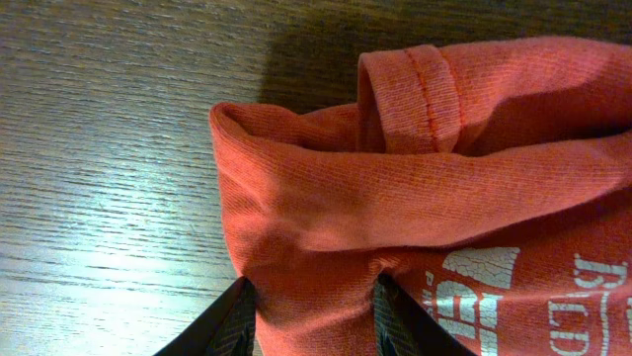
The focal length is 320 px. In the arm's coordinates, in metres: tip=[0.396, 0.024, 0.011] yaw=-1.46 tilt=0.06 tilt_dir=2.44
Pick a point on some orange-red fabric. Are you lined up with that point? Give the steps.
Orange-red fabric: at (448, 183)
Going straight down, the gripper lands at: (313, 292)
Error right in the image ≈ 0.029 m
Error up in the image ≈ 0.042 m
Image right, in the arm's axes = (cos(yaw), sin(yaw)) = (cos(-1.46), sin(-1.46)) = (0.111, -0.994)
Image up, in the arm's axes = (-sin(yaw), cos(yaw)) = (0.994, 0.111)
Move = error right · image right + error up · image up = 0.029 · (0.111, -0.994) + 0.042 · (0.994, 0.111) = (0.045, -0.024) m
Goal = tip + move = (0.396, 0.024) + (0.045, -0.024) = (0.441, 0.000) m
Distance to move = √(0.045² + (-0.024)²) = 0.051 m
Lined up (within 0.02 m)? 0.051 ≥ 0.02, so no
